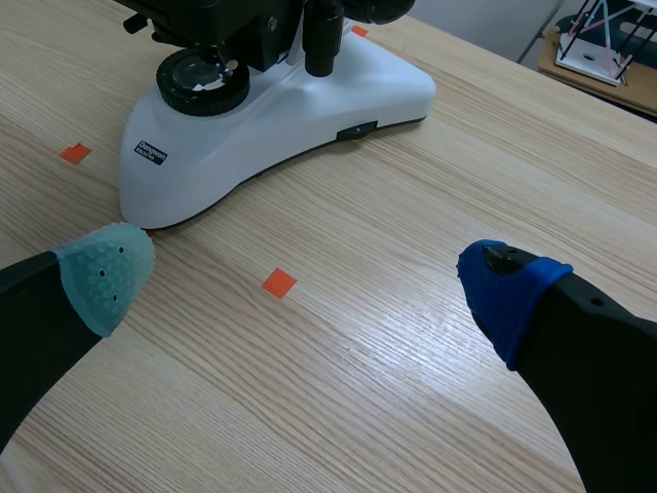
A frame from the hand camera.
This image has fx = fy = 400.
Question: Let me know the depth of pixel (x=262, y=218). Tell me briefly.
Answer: From the lens, pixel (x=262, y=218) is about 0.329 m away.

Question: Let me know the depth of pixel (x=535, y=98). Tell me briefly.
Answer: From the lens, pixel (x=535, y=98) is about 0.440 m away.

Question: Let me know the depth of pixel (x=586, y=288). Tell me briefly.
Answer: From the lens, pixel (x=586, y=288) is about 0.080 m away.

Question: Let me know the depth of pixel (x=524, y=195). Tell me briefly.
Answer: From the lens, pixel (x=524, y=195) is about 0.369 m away.

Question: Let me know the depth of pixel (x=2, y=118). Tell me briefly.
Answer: From the lens, pixel (x=2, y=118) is about 0.354 m away.

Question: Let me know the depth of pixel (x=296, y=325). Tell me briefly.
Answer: From the lens, pixel (x=296, y=325) is about 0.288 m away.

